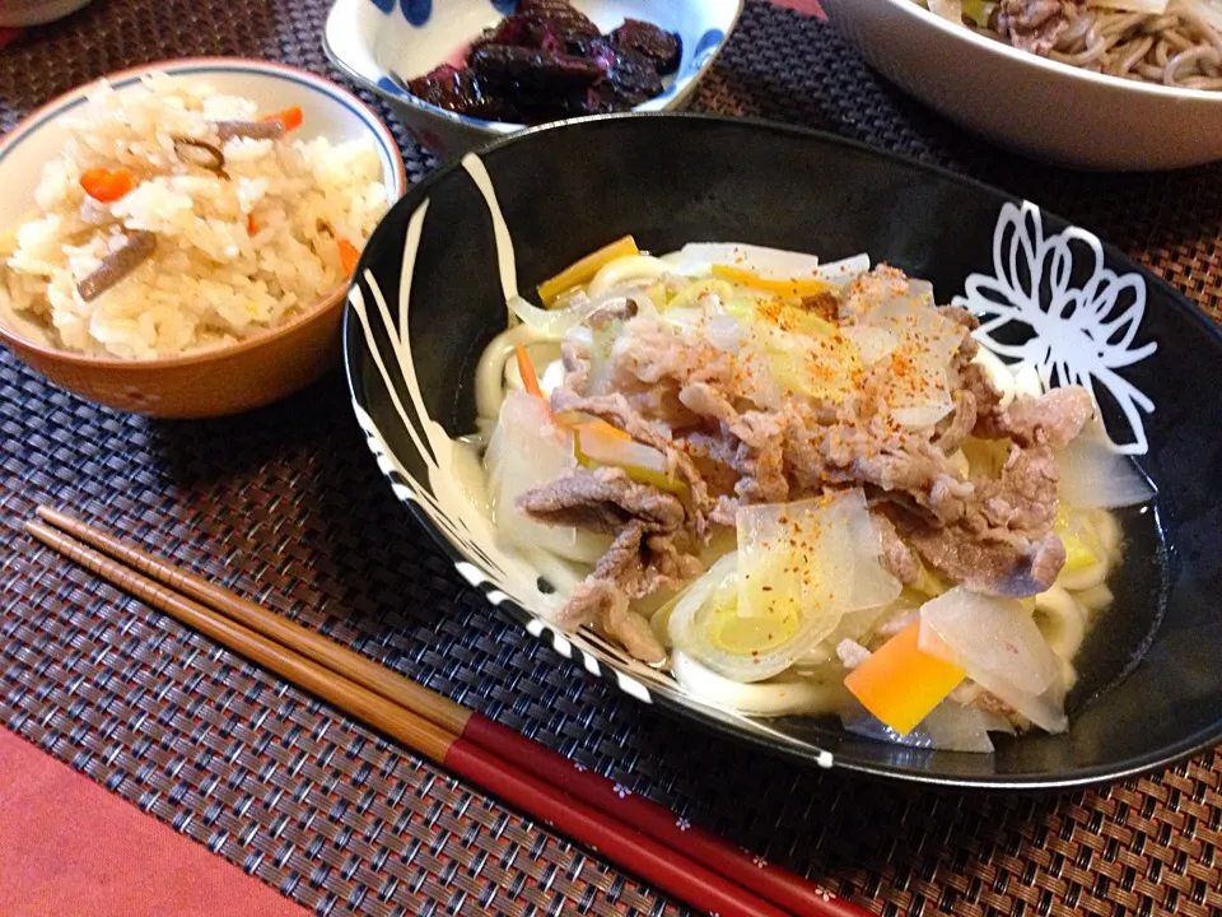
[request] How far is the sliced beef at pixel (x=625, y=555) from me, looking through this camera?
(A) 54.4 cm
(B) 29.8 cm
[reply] B
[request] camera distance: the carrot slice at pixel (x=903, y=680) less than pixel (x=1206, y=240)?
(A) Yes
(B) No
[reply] A
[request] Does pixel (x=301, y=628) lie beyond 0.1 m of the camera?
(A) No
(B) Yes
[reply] B
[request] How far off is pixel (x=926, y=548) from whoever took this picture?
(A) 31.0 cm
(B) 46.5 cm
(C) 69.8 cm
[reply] A
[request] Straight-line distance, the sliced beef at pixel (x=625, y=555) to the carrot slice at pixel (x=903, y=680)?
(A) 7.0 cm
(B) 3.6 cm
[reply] A
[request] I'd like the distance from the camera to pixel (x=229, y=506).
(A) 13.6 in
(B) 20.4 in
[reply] A
